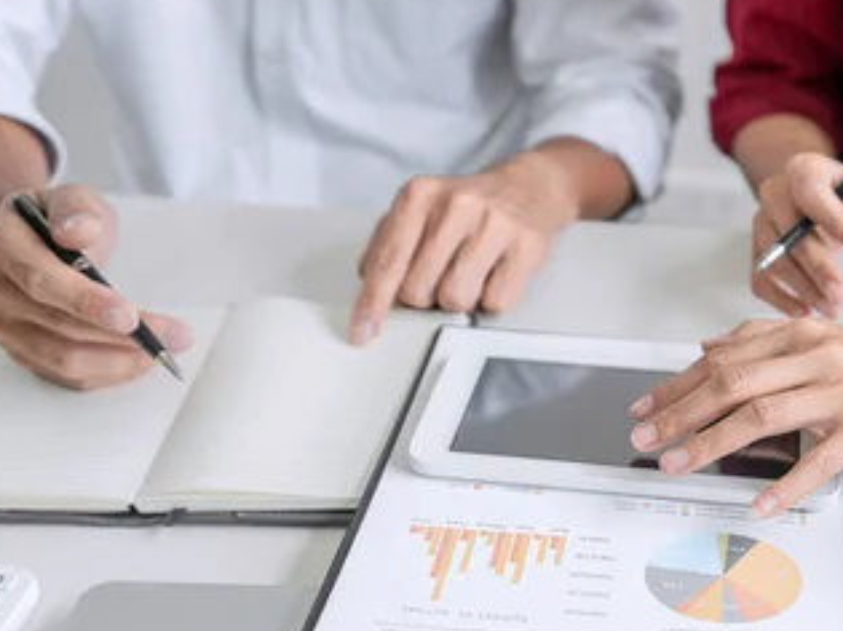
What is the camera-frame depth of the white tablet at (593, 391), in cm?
70.8
